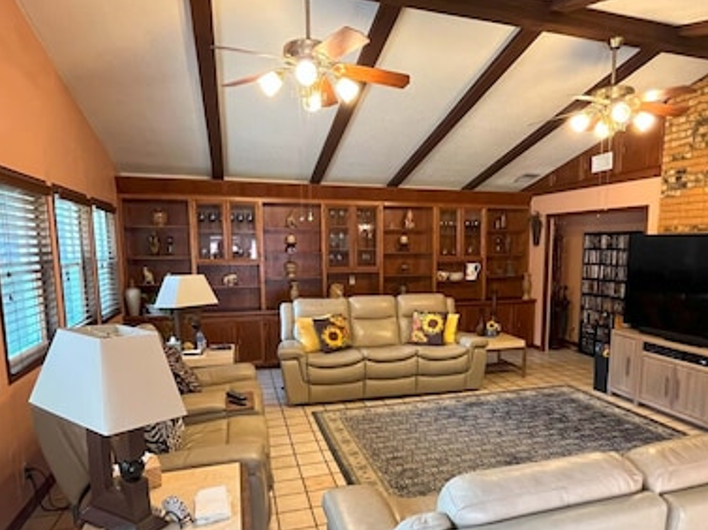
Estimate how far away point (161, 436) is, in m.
2.676
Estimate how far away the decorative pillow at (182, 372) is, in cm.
357.1
